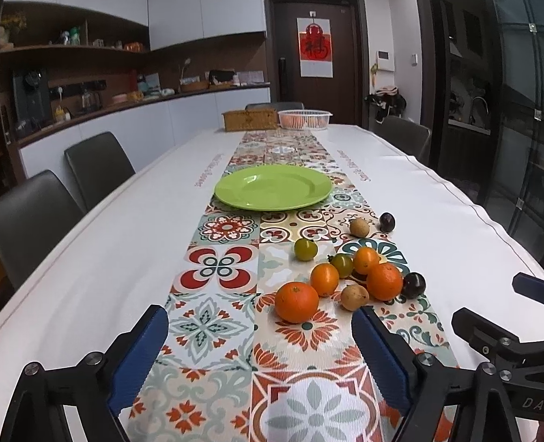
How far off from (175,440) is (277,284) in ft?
0.629

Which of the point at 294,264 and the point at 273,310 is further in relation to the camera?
the point at 294,264

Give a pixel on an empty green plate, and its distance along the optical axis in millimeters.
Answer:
(273, 187), 494 millimeters

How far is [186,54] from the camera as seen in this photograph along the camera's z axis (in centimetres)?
192.2

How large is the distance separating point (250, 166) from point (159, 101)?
163.9cm

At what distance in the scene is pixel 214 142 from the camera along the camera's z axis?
96.7cm

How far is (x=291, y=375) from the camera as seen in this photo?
174 mm

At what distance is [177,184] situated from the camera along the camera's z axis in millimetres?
564

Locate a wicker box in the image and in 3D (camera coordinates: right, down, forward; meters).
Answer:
(249, 119), at (-0.102, -0.491, 1.129)

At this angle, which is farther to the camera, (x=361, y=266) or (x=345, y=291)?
(x=361, y=266)

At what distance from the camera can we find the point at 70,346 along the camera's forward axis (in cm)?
18.0

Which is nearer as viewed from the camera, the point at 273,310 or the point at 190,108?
the point at 273,310

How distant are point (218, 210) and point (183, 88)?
6.907 feet

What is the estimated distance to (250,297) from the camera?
10.02 inches

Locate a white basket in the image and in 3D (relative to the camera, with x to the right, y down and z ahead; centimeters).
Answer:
(304, 119), at (15.6, -48.1, 110.7)

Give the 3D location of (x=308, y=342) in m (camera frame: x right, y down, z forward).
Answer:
(0.034, 0.108, 0.202)

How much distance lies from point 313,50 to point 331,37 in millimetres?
265

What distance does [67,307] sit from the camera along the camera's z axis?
0.228 m

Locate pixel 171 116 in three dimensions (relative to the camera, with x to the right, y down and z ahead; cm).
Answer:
(-88.7, -95.9, 197.6)

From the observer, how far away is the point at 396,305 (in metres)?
0.230
